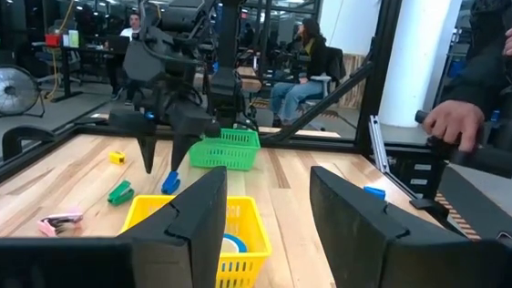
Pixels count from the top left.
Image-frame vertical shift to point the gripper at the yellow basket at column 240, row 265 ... down
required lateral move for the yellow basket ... left
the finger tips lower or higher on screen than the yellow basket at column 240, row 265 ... higher
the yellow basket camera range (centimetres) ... 29
